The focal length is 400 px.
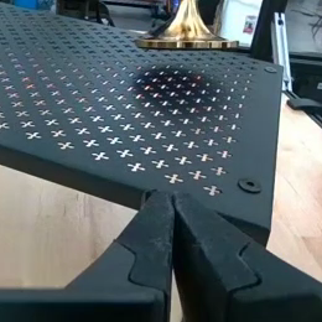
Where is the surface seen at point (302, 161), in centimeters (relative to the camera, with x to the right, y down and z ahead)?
(16.9, 0.0, 49.0)

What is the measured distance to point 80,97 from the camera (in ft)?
0.66

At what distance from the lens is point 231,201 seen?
0.15 m

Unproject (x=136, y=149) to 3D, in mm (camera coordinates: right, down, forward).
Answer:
(-10, -5, 167)

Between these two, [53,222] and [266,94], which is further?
[53,222]

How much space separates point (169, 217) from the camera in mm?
88

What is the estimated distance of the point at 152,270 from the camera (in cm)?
6.5

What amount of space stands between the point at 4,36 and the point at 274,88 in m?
0.18

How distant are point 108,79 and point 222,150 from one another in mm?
87

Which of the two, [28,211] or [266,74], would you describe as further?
[28,211]

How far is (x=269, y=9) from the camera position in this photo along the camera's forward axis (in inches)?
29.07

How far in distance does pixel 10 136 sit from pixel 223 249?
11.8cm

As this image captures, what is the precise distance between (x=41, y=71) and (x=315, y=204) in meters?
0.31

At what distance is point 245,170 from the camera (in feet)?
0.54

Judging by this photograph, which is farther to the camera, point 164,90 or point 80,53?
point 80,53

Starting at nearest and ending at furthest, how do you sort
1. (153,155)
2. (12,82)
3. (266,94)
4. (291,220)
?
1. (153,155)
2. (12,82)
3. (266,94)
4. (291,220)

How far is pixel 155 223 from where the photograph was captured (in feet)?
0.28

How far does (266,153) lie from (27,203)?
0.23m

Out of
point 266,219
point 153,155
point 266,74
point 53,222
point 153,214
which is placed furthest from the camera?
point 53,222

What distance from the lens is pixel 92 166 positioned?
6.03 inches

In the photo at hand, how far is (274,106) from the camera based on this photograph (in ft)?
0.75

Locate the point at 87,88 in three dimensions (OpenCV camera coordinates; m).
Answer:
(-0.040, -0.039, 0.213)

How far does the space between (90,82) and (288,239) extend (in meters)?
0.23
